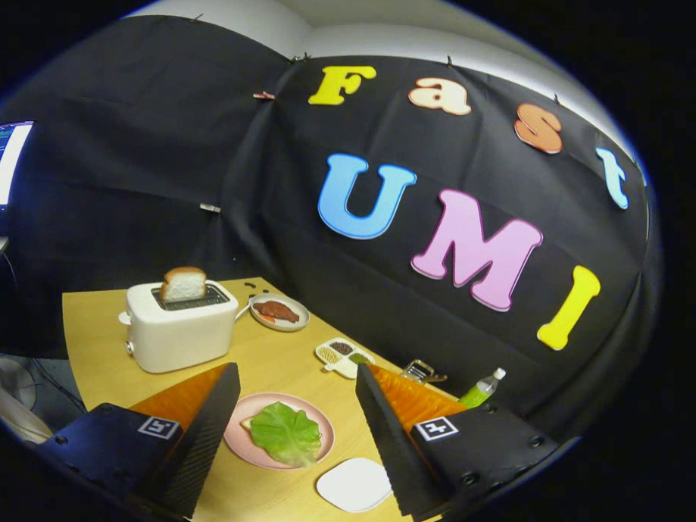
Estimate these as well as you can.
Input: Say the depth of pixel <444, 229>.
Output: Estimated at 70.4 centimetres.
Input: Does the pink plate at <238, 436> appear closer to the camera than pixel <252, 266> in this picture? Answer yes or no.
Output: Yes.
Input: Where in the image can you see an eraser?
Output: This photo doesn't show any eraser.
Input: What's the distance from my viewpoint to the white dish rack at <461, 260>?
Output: I can't find the white dish rack in this picture.
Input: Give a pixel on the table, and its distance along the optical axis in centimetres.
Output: <268, 352>, 56.8 centimetres
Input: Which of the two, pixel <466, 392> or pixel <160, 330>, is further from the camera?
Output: Pixel <466, 392>.
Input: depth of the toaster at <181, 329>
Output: Close to 33.8 centimetres.
